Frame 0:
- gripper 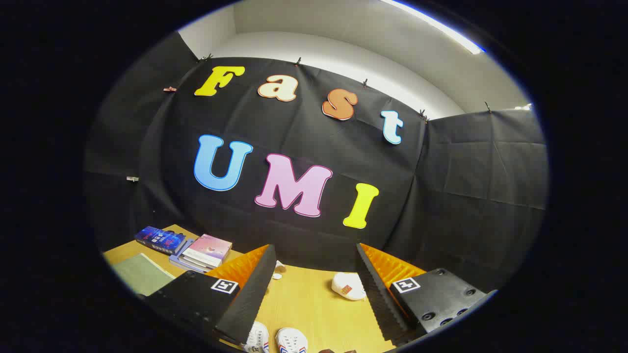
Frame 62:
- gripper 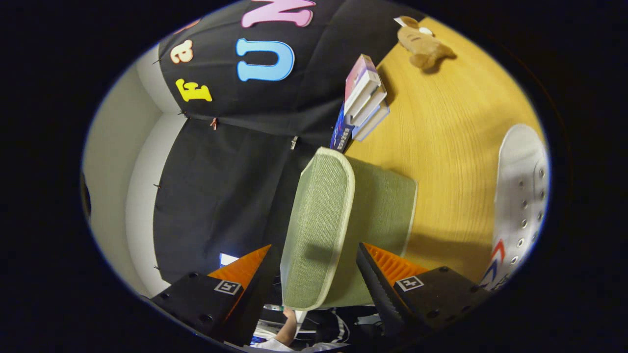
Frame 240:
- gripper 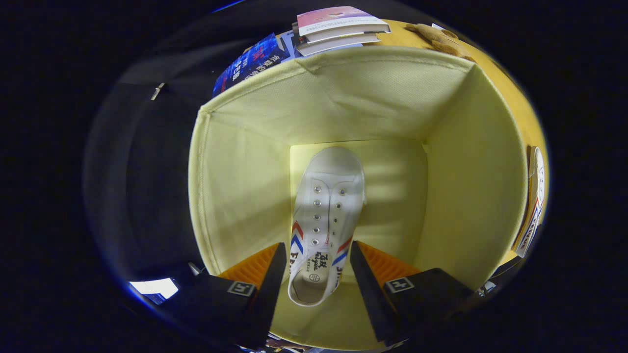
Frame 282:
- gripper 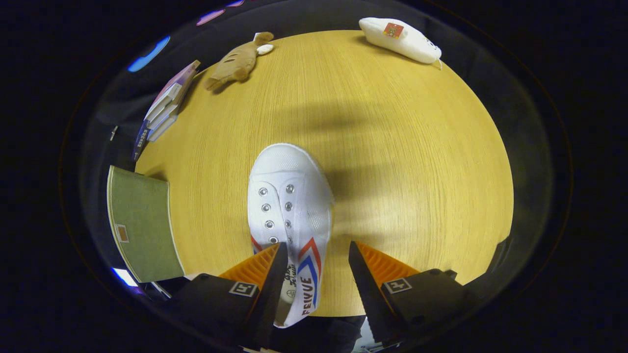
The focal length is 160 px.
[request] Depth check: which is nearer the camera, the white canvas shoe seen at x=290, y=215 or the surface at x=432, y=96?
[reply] the white canvas shoe seen at x=290, y=215
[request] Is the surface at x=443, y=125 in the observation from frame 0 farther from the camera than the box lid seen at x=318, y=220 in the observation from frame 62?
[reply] yes
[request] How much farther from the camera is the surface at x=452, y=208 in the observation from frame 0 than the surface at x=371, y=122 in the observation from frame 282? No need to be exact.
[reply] 479 mm
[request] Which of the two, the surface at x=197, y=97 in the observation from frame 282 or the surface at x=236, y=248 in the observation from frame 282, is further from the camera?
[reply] the surface at x=197, y=97 in the observation from frame 282
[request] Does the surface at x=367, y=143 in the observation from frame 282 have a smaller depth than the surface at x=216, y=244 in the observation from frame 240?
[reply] no
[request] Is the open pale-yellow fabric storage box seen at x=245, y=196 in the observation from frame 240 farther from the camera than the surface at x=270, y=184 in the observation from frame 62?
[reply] no
